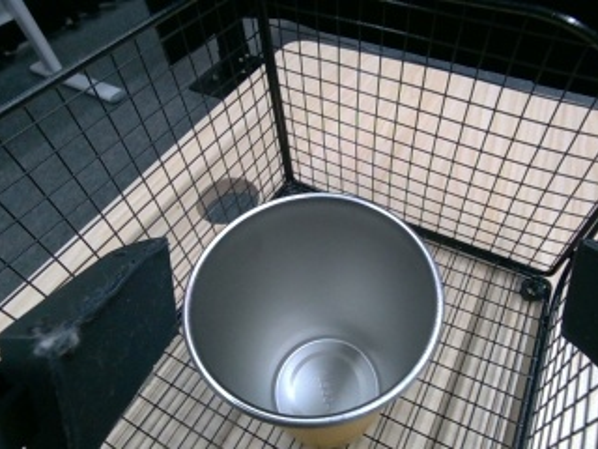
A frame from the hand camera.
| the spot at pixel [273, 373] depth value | 9 in. |
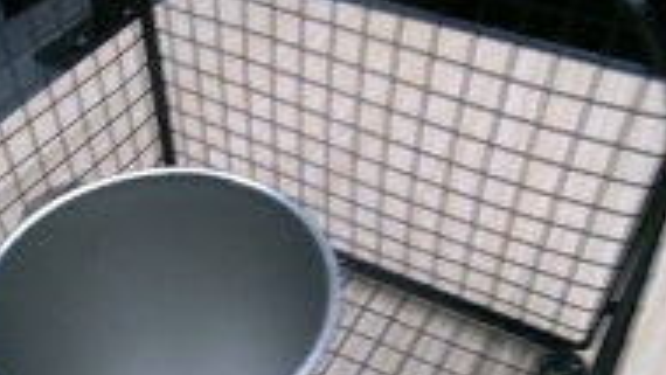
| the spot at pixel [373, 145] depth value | 16 in. |
